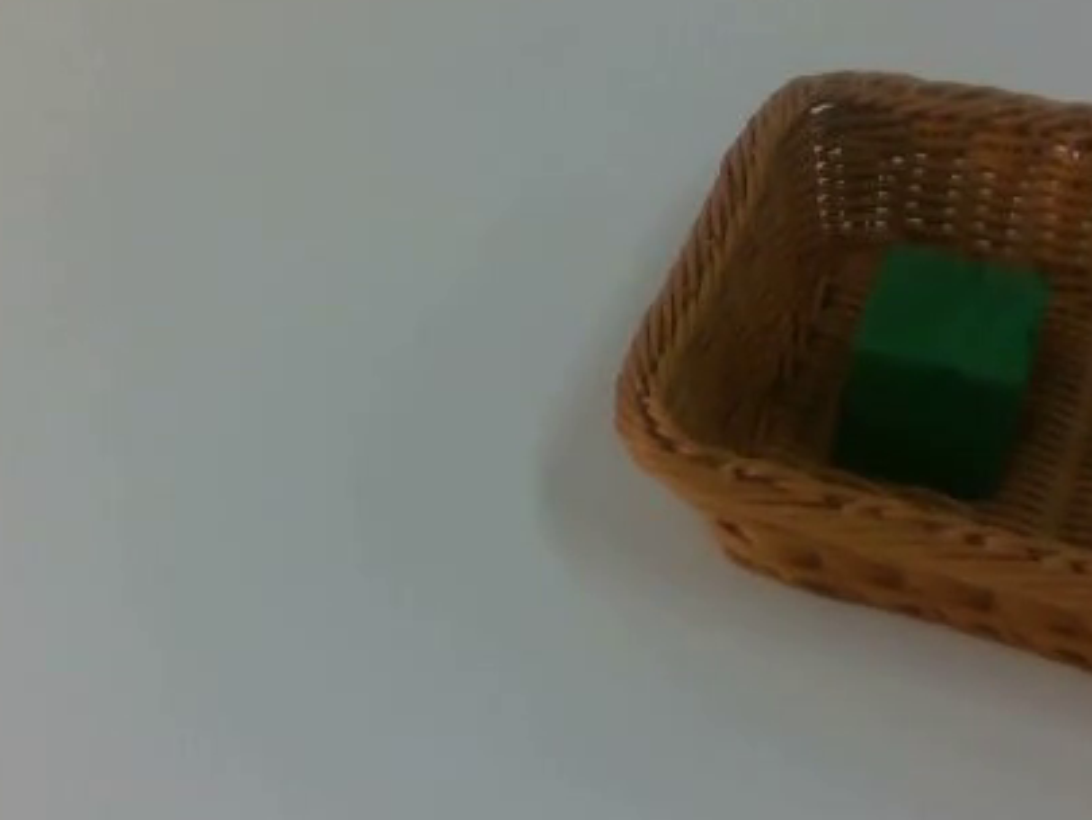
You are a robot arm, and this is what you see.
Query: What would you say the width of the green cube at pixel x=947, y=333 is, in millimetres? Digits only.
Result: 48
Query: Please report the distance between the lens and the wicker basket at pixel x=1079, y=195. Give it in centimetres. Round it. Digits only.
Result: 53
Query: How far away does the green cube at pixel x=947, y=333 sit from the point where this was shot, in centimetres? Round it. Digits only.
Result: 47
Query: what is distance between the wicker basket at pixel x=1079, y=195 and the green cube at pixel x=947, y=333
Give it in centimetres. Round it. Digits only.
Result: 10
